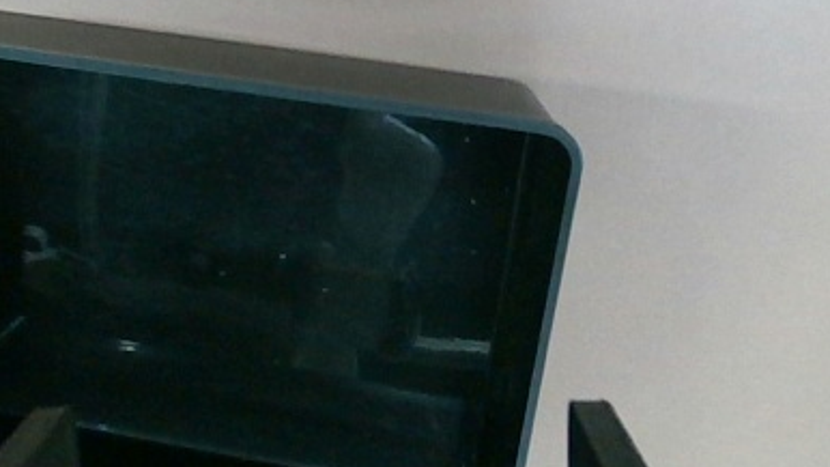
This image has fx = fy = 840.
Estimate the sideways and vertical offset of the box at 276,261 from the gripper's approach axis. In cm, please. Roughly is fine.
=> The gripper should go 4 centimetres left and 4 centimetres down.
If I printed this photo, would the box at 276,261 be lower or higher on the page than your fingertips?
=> In the photo, the box at 276,261 appears higher than the fingertips.
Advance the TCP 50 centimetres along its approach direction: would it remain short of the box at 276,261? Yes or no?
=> no
